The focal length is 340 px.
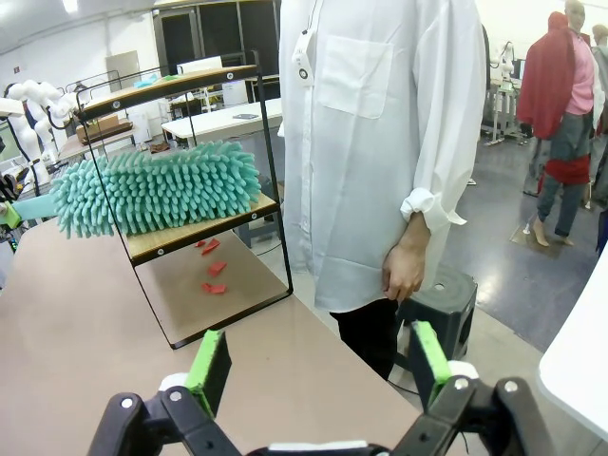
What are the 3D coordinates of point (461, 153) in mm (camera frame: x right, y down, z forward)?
(238, -127, 474)

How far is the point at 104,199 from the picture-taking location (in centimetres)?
38.3

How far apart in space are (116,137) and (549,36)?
281.2 centimetres

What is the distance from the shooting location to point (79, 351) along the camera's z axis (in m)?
0.448

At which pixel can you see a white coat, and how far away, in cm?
(380, 142), 54.4 cm

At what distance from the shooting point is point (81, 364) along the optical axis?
425 millimetres

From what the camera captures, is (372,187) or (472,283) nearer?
(372,187)

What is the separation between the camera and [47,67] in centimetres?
407.6

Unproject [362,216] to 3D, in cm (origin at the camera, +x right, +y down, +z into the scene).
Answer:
(10.6, -3.7, 62.0)

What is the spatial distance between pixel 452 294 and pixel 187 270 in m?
0.888

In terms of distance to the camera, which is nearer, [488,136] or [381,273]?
[381,273]

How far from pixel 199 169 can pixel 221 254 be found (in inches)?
11.13

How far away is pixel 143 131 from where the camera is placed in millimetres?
5213

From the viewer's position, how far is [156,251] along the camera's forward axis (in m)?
0.386

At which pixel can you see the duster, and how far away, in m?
(157, 187), 0.398 m

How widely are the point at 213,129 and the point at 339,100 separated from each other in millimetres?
1356

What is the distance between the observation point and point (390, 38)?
0.460 m

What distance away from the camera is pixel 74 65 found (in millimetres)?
4368

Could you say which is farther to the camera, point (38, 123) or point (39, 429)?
point (38, 123)
